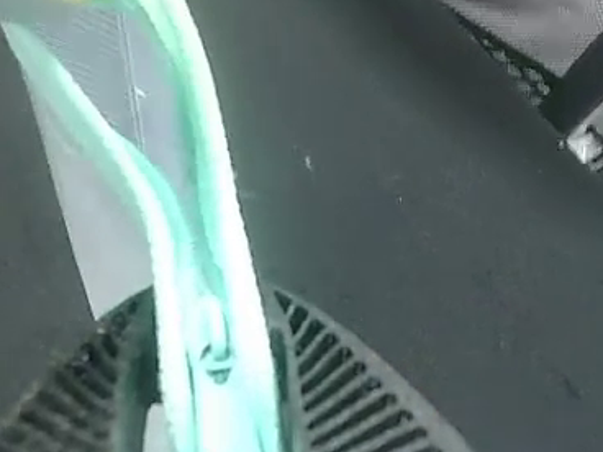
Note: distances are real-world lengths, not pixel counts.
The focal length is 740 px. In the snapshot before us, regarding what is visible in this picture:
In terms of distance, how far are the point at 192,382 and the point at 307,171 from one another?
0.307 m

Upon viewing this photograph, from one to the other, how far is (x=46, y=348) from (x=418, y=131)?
25.8 centimetres

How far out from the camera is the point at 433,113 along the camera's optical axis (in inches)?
18.72

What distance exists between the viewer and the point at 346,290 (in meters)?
0.381

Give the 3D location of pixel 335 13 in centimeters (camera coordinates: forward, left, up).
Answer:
(49.5, -2.2, 14.2)

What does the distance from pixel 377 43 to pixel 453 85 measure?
2.27 inches

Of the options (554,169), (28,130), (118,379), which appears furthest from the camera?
(554,169)

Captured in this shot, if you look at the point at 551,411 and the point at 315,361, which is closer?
the point at 315,361

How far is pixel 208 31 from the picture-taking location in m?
0.444

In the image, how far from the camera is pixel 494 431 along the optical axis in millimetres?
367

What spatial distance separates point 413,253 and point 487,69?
179mm

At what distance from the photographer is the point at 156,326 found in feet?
0.387

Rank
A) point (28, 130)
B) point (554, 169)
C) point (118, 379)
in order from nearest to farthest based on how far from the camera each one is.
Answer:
point (118, 379) → point (28, 130) → point (554, 169)

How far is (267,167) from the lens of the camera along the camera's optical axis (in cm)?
40.6

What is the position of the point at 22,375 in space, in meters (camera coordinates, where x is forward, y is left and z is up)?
(0.306, 0.115, -0.062)

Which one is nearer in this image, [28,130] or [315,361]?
[315,361]

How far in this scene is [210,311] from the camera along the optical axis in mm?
117

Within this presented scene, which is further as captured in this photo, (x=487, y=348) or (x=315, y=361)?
(x=487, y=348)

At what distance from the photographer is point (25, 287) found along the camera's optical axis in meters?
0.325

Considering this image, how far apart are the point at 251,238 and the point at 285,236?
19mm

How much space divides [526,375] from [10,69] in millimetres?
311

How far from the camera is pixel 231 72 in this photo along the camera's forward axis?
43.3 centimetres

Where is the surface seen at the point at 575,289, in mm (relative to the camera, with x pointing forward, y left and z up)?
(436, -157, -36)
